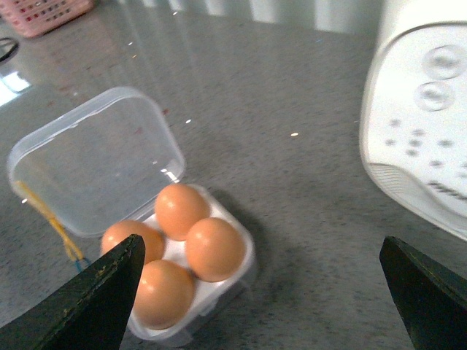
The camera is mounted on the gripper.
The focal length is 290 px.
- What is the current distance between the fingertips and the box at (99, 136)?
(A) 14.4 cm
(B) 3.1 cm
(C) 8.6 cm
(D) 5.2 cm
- A
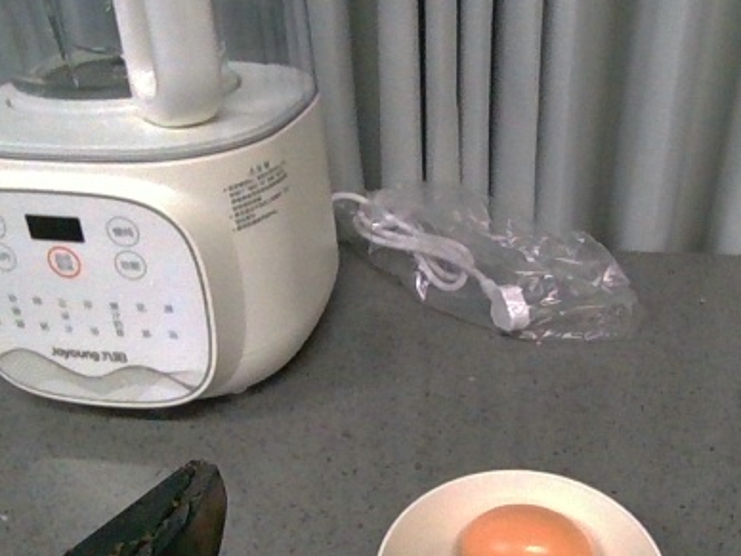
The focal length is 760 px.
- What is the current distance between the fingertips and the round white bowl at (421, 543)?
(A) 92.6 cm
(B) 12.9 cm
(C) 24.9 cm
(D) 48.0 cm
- C
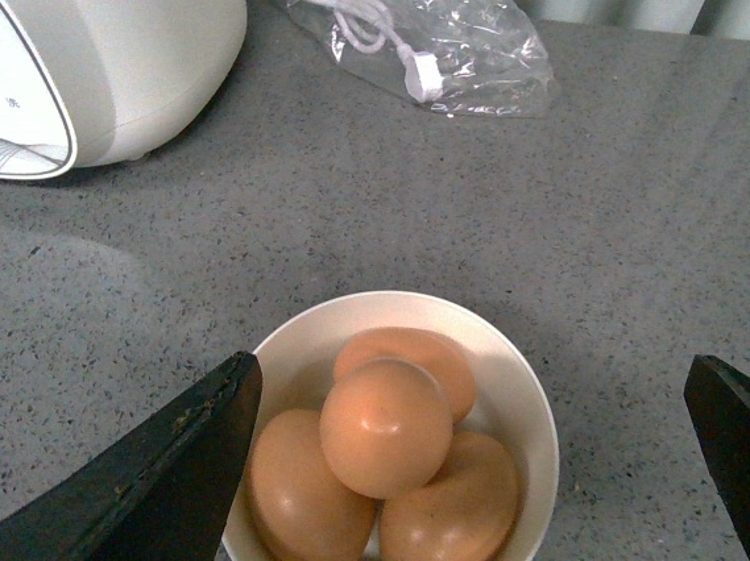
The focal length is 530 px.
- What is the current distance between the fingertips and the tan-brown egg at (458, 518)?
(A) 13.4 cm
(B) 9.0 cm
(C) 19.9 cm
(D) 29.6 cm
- B
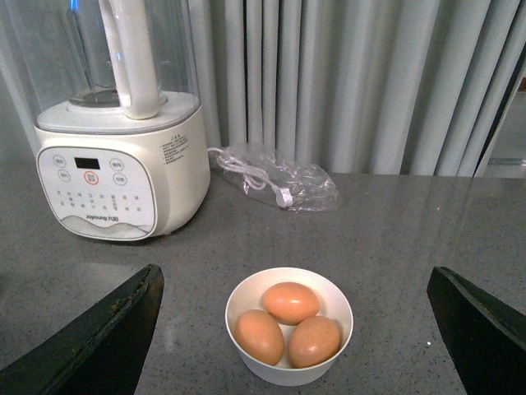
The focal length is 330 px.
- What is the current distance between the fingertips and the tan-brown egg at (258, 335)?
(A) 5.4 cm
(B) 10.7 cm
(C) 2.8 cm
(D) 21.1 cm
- D
